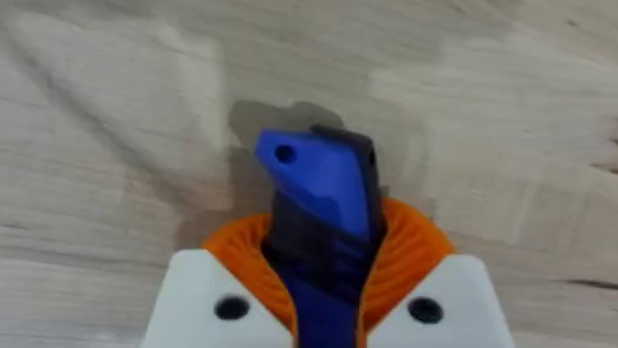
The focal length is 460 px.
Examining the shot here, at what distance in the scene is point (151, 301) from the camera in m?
0.192

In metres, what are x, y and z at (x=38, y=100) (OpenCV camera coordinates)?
(-0.091, -0.025, 0.157)

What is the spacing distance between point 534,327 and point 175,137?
0.212 m

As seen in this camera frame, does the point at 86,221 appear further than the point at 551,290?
No

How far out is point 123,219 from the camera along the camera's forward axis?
0.583ft

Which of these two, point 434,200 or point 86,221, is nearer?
point 86,221

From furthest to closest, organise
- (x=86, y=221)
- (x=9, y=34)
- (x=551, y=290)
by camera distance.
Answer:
(x=551, y=290) → (x=86, y=221) → (x=9, y=34)

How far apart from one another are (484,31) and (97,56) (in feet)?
0.481

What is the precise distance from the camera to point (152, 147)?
0.171 meters

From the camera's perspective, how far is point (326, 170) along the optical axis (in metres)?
0.164

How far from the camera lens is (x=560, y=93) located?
0.206 meters

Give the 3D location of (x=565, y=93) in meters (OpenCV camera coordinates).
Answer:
(0.115, -0.036, 0.206)

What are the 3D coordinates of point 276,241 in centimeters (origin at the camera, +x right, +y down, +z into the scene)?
(-1.2, 2.4, 16.7)

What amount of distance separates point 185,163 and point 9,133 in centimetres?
5.9

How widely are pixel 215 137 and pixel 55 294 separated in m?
0.087

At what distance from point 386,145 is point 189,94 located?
0.267ft

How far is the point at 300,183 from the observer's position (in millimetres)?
165

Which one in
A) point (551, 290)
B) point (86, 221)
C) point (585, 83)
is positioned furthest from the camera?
point (551, 290)

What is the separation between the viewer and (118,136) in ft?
0.549

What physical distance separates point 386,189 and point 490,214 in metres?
0.056

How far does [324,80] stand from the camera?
0.585 ft

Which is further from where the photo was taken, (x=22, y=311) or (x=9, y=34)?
(x=22, y=311)

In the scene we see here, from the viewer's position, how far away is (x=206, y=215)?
185 mm
